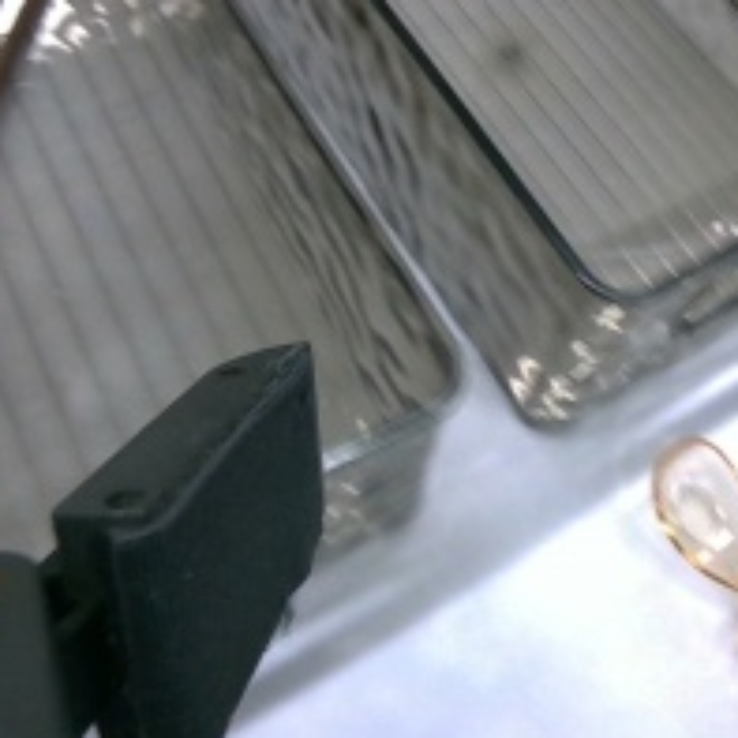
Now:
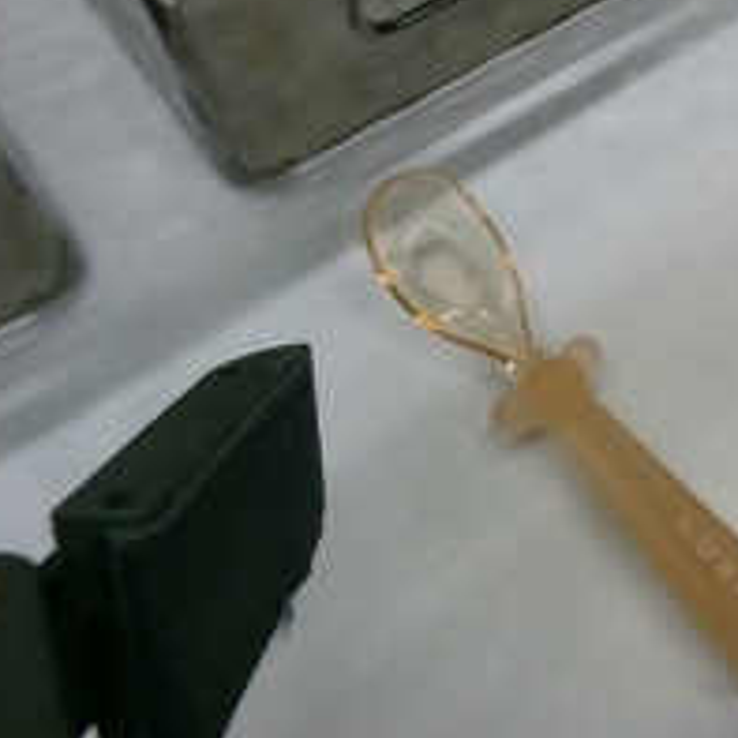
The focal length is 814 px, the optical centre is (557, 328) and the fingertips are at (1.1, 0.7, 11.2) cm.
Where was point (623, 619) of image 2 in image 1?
out of view
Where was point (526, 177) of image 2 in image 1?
out of view
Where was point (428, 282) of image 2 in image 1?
[686, 523]
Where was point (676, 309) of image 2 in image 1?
out of view
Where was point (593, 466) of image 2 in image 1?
out of view
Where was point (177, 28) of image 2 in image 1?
[571, 337]
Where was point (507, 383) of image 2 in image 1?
out of view
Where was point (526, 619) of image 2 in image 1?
out of view
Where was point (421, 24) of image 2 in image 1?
[703, 321]
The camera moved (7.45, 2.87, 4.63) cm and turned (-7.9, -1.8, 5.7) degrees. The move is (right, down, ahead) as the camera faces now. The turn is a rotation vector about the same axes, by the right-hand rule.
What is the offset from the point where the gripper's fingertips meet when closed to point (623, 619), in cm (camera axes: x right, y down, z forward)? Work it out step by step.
Same point in image 1: out of view, so can't triangulate
Estimated depth ~ 16.1 cm
Right of the camera = (x - centre x) * depth / focal length = (623 - 557) * 16.1 / 814 = 1.3 cm
Down from the camera = (y - centre y) * depth / focal length = (619 - 328) * 16.1 / 814 = 5.8 cm
From the fingertips = (right, down, depth) - fingertips = (1.3, 5.8, 16.1) - (1.1, 0.7, 11.2) = (0.2, 5.1, 4.9) cm
Would closing now pinch that exact spot? no
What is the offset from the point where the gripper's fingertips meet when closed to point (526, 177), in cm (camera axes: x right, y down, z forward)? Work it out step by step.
Same point in image 1: out of view, so can't triangulate
Estimated depth ~ 19.7 cm
Right of the camera = (x - centre x) * depth / focal length = (526 - 557) * 19.7 / 814 = -0.8 cm
Down from the camera = (y - centre y) * depth / focal length = (177 - 328) * 19.7 / 814 = -3.7 cm
From the fingertips = (right, down, depth) - fingertips = (-0.8, -3.7, 19.7) - (1.1, 0.7, 11.2) = (-1.9, -4.4, 8.5) cm
Would closing now pinch that exact spot? no
